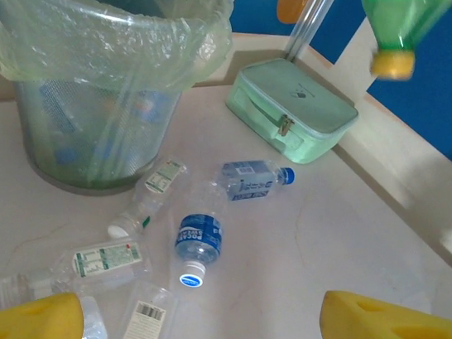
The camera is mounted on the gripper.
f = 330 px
Operator: From the tips of the fingers, how far forward along the approach axis is the blue-capped bottle at (199,237)?
Options: 28.9cm | 58.2cm
Robot: 28.9cm
